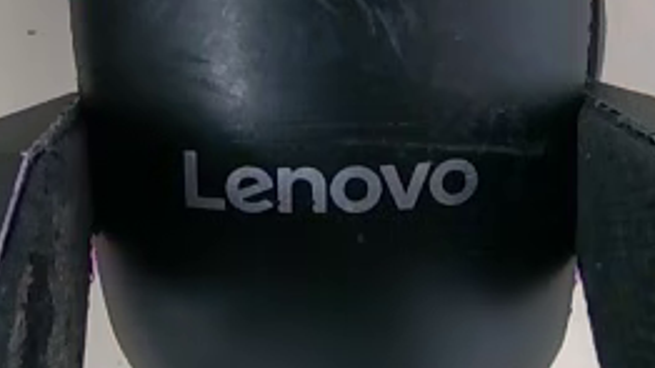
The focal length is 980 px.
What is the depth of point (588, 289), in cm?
9.2
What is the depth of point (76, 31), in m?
0.103
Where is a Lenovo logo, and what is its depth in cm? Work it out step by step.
Pixel: (291, 189)
Edge pixels: (182, 181), (475, 189)
Apparent size = sqrt((475 - 182)^2 + (189 - 181)^2) = 293 px
True size: about 2.6 cm
Distance from the camera = focal length * true size / apparent size = 980 * 2.6 / 293 = 8.7 cm
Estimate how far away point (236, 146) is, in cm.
8.7
